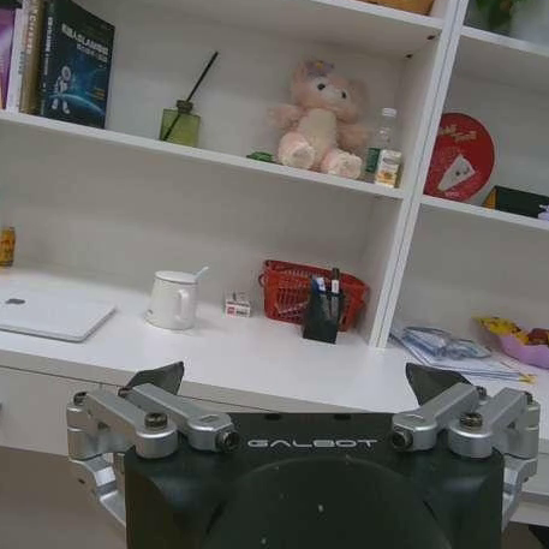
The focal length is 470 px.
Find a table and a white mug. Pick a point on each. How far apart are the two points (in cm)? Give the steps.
Table: pixel (255, 350), depth ≈ 86.7 cm
White mug: pixel (173, 298), depth ≈ 87.0 cm
Gap across the image ≈ 17.8 cm
Depth gap = 87.0 − 86.7 = 0.3 cm
Distance = √(gap across the image² + depth gap²) = √(17.8² + 0.3²) = 17.8 cm
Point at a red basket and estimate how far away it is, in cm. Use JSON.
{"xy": [286, 294], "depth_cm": 107.4}
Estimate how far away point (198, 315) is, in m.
1.02
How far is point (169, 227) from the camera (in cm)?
120.3
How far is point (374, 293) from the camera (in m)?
1.06
